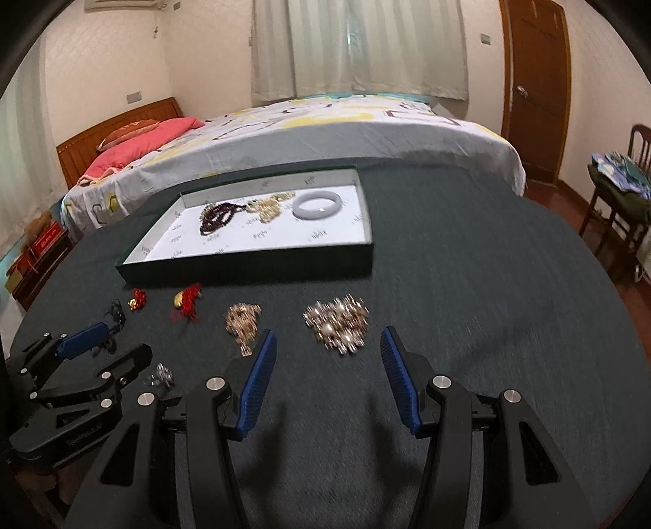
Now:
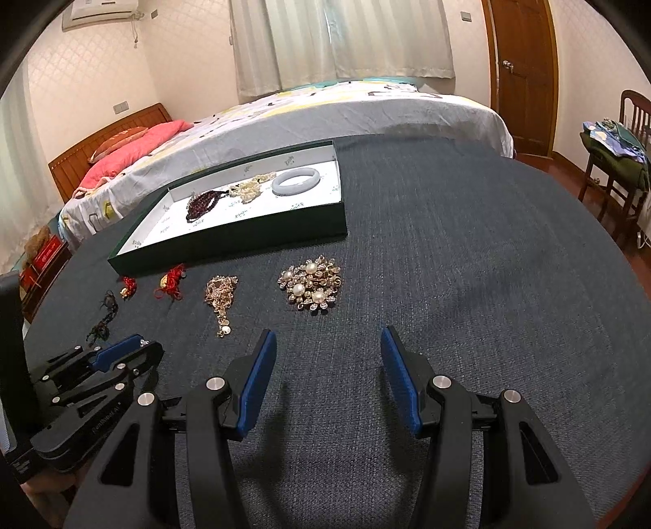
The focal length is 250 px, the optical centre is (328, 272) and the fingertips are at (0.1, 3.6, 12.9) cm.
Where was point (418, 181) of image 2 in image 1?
[438, 216]
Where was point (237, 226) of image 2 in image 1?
[261, 253]
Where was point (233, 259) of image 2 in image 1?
[255, 286]
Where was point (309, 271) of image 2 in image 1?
[338, 311]
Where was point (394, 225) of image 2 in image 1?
[417, 264]
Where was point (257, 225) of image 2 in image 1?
[281, 254]
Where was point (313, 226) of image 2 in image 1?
[339, 260]
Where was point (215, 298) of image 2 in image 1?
[237, 328]
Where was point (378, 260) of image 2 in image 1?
[403, 303]
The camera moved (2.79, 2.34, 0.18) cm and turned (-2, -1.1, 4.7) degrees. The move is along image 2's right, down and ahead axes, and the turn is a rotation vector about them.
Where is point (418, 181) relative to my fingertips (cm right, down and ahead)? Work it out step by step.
Match in image 1: (438, 216)
Lens distortion: too large to triangulate
Depth ~ 29.5 cm
Right of the camera ~ 11.6 cm
Down from the camera ~ -11.9 cm
Offset = (right, down, depth) - fingertips = (11.6, -11.9, 29.5) - (0.1, 3.6, 12.9) = (11.5, -15.5, 16.6) cm
Between the fingers? no
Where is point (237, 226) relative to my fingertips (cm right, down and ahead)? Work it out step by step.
Match in image 1: (261, 253)
Lens distortion: too large to triangulate
Depth ~ 22.1 cm
Right of the camera ~ -8.6 cm
Down from the camera ~ -4.4 cm
Offset = (right, down, depth) - fingertips = (-8.6, -4.4, 22.1) - (0.1, 3.6, 12.9) = (-8.7, -8.0, 9.2) cm
Between the fingers? no
